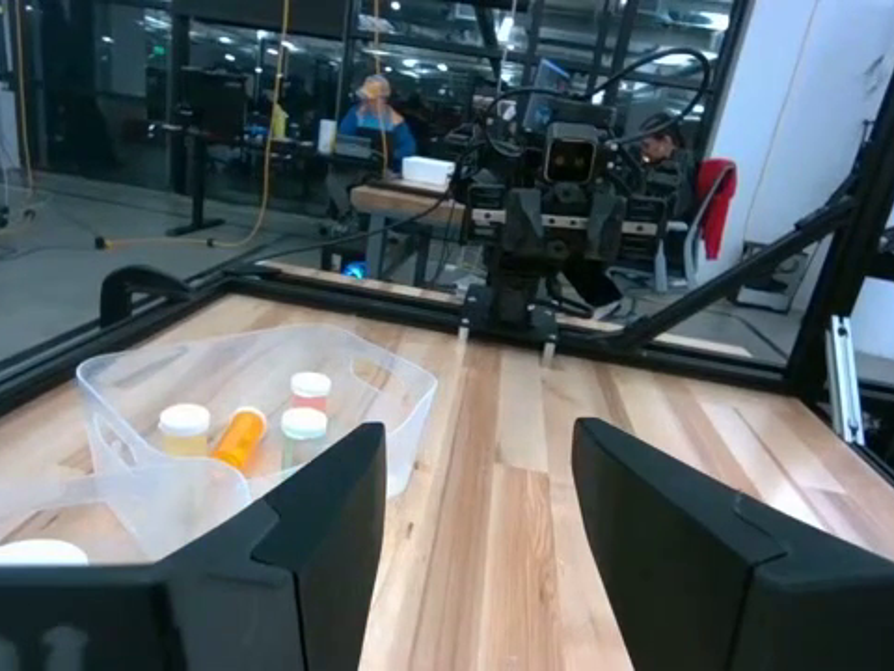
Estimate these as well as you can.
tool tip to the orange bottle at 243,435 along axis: 27.6 cm.
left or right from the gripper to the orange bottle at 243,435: Left.
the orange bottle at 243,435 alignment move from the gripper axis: 13.5 cm left, 14.9 cm down.
